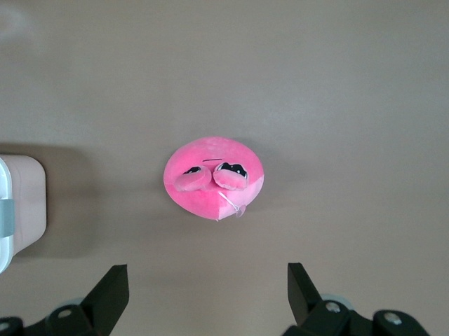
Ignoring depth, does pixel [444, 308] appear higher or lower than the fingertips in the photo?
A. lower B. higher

A. lower

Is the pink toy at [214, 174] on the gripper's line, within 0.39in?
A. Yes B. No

B. No

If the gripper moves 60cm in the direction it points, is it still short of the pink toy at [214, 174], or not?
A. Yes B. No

B. No

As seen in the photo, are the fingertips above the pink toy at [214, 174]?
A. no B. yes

A. no

